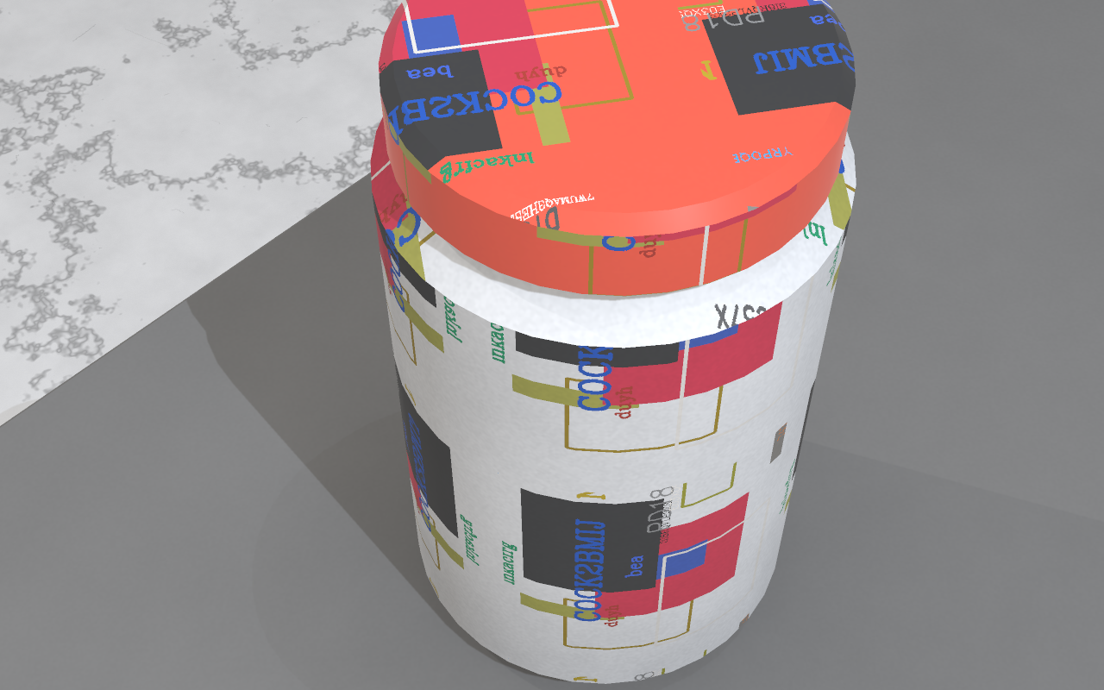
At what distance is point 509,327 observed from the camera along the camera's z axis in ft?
0.665

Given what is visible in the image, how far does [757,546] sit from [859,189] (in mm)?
123

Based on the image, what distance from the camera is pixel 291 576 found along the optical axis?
296mm

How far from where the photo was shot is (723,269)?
0.648 feet

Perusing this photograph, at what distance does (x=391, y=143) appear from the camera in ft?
0.672

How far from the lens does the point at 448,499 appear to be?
0.818 ft

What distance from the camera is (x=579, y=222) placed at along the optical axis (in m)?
0.188

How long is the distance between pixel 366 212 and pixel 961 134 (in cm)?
13.9

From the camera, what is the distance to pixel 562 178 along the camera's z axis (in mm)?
192

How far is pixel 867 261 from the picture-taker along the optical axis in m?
0.344

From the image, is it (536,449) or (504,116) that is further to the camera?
(536,449)

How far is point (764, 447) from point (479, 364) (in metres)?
0.048

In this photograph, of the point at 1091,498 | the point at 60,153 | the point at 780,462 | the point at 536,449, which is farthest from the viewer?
the point at 60,153

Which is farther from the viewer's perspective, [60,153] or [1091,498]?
[60,153]

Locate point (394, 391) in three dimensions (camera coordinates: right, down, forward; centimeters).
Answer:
(-3.2, 0.9, 32.2)

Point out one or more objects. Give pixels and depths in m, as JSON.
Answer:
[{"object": "jar", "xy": [608, 308], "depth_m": 0.200}]

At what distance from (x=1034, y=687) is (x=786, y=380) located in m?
0.096

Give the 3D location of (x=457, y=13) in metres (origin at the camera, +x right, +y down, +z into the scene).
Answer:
(-0.013, -0.044, 0.210)
